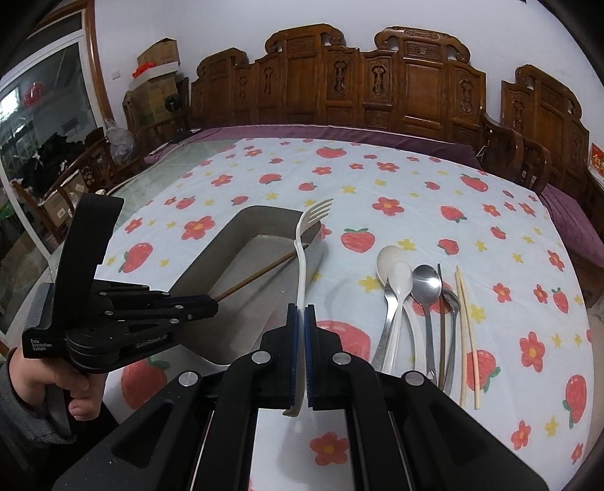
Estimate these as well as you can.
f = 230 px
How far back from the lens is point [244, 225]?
32.7 centimeters

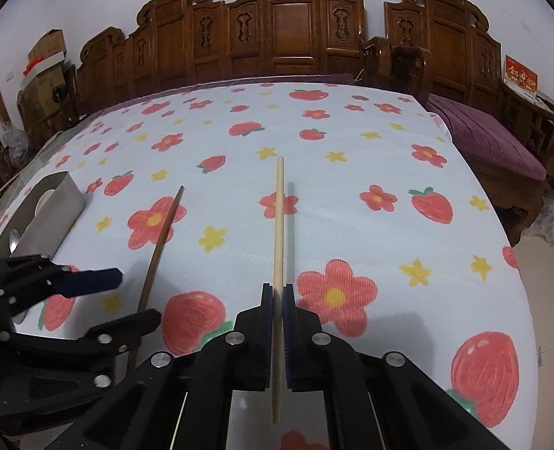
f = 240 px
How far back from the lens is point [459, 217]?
18.7 centimeters

